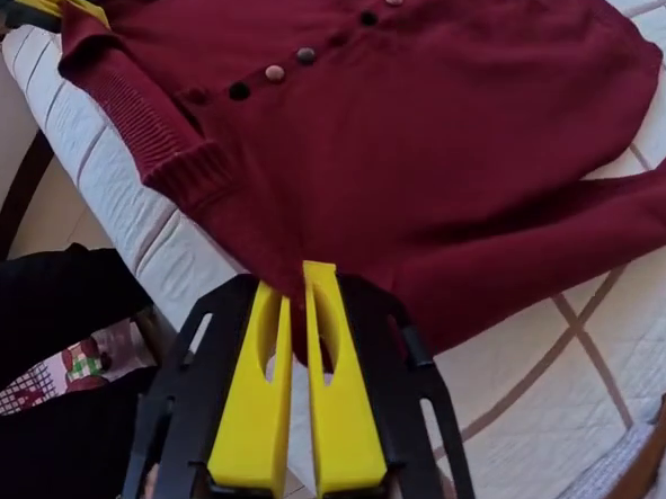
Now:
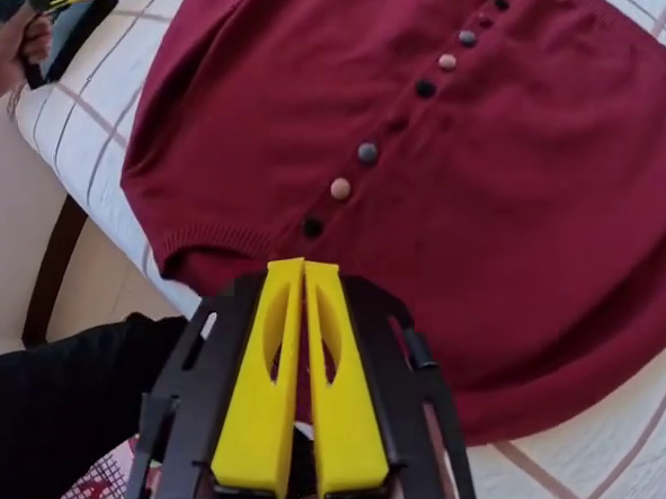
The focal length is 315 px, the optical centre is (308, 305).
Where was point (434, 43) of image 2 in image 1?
out of view
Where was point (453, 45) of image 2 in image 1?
out of view
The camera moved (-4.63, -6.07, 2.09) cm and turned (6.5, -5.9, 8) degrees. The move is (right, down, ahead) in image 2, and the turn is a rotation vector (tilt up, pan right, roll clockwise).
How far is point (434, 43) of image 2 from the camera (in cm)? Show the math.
Same point in image 1: out of view, so can't triangulate
Estimated depth ≈ 17.9 cm
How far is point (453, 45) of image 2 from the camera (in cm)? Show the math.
Same point in image 1: out of view, so can't triangulate
Estimated depth ≈ 17.3 cm
